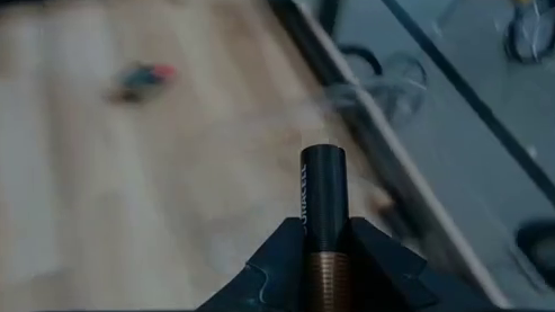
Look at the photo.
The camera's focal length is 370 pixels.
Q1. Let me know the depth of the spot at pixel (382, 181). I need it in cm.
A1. 31.1 centimeters

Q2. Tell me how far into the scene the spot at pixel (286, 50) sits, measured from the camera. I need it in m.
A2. 0.392 meters

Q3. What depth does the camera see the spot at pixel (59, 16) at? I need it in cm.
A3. 40.3 centimeters

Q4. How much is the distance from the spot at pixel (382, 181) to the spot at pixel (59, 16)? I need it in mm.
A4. 378 millimeters

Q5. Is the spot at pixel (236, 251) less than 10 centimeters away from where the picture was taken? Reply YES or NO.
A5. NO

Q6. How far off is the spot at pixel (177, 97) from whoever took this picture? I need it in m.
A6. 0.352 meters

